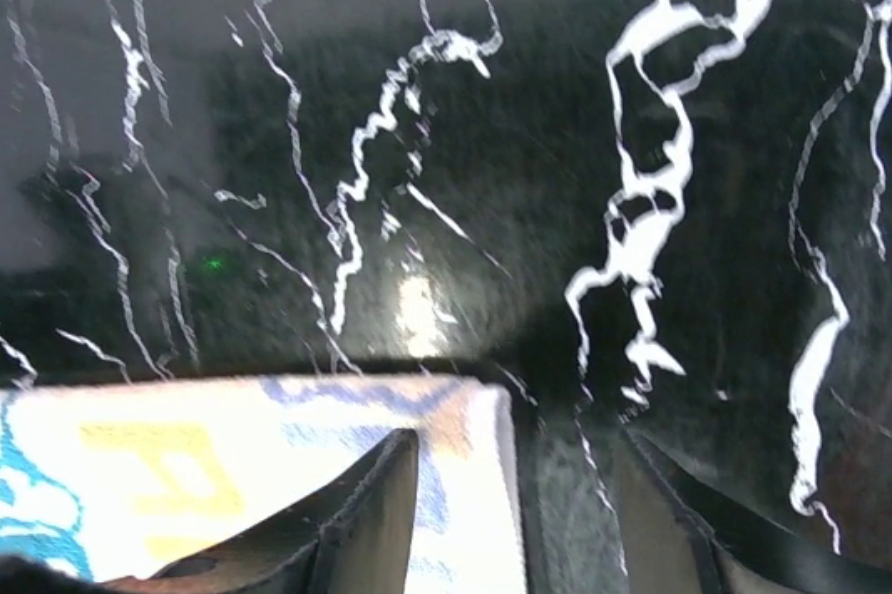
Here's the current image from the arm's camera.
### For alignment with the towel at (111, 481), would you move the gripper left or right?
left

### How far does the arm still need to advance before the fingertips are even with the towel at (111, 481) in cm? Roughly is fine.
1 centimeter

